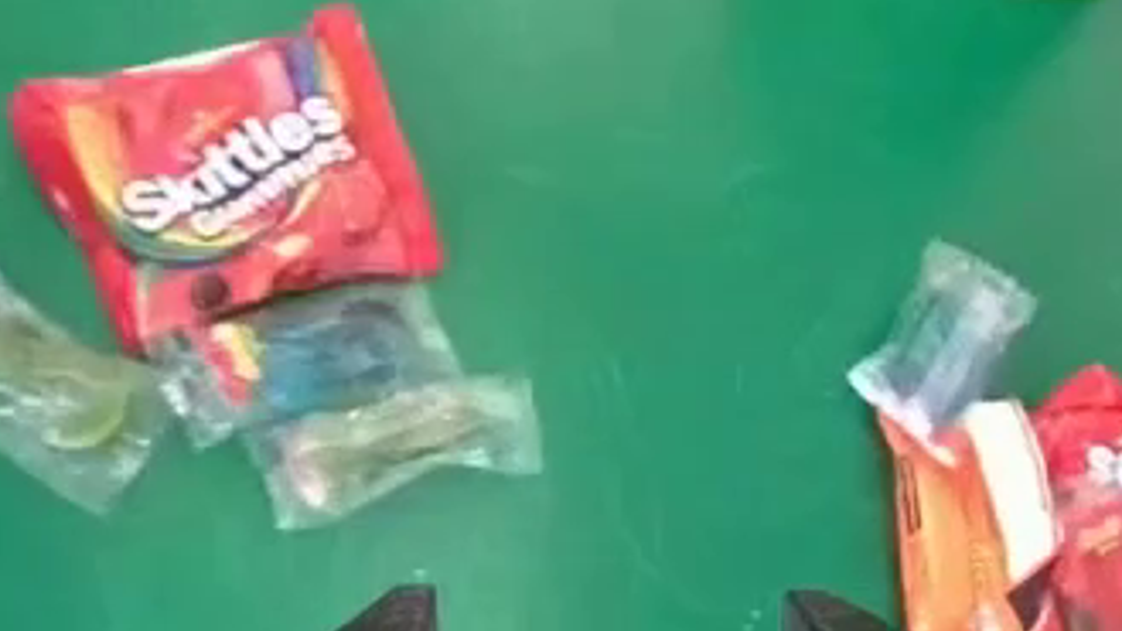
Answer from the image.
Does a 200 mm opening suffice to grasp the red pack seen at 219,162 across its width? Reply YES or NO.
YES
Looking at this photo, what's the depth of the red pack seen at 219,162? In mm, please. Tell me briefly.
I'd say 285 mm.
